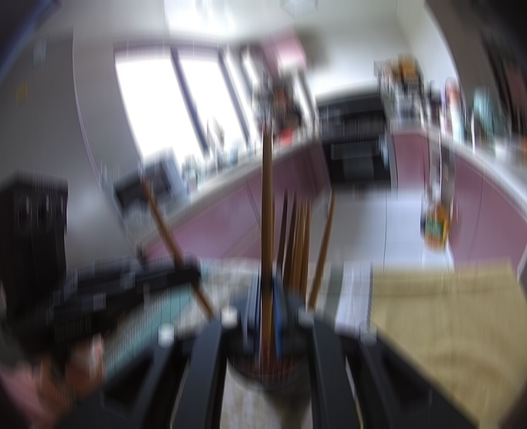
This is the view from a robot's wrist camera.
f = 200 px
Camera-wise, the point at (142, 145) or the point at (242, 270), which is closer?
Looks like the point at (242, 270).
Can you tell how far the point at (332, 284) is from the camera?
Roughly 0.326 meters.
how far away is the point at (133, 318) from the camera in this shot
Its depth is about 0.396 meters.
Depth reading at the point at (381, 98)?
It's roughly 1.800 meters from the lens.
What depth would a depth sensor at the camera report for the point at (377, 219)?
Somewhere near 1.711 meters.
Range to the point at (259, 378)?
The point at (259, 378) sits about 0.148 meters away.
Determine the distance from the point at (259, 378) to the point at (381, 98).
Just about 2.774 meters.
